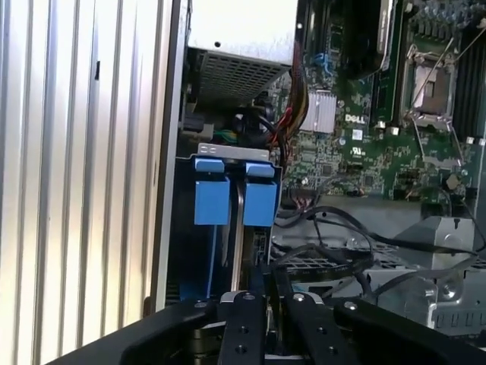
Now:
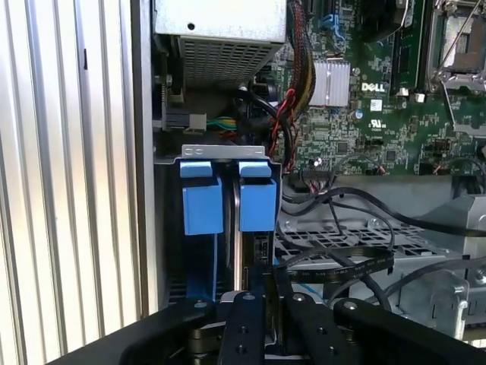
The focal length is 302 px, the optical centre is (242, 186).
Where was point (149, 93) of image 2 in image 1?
[178, 96]
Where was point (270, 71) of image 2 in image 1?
[267, 96]
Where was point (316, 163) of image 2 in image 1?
[303, 182]
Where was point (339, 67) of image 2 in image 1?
[326, 98]
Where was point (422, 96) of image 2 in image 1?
[396, 129]
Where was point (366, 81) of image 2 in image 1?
[349, 113]
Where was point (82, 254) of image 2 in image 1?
[71, 256]
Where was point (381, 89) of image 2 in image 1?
[362, 121]
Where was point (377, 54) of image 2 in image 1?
[359, 91]
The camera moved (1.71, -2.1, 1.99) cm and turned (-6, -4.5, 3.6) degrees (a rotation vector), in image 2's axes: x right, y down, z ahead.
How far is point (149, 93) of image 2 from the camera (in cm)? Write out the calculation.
Same point in image 1: (178, 96)
Lens distortion: small
Without the rotation = (178, 96) rotated by (6, 4.5, -3.6) degrees = (194, 66)
Disparity in x = 194 − 149 = 45 px
Pixels from centre = 194 − 242 = -48 px
Depth = (focal length × move right − pixels from centre × move ahead) / disparity = (302 × 1.71 − (-48) × 1.99) / 45 = (516.42 − (-95.52)) / 45 = 611.94 / 45 = 13.6 cm
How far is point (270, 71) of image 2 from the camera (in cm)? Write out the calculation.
Same point in image 1: (267, 96)
Lens distortion: small
Without the rotation = (267, 96) rotated by (6, 4.5, -3.6) degrees = (285, 57)
Disparity in x = 285 − 270 = 15 px
Pixels from centre = 285 − 242 = 43 px
Depth = (focal length × move right − pixels from centre × move ahead) / disparity = (302 × 1.71 − 43 × 1.99) / 15 = (516.42 − 85.57) / 15 = 430.85 / 15 = 28.7 cm
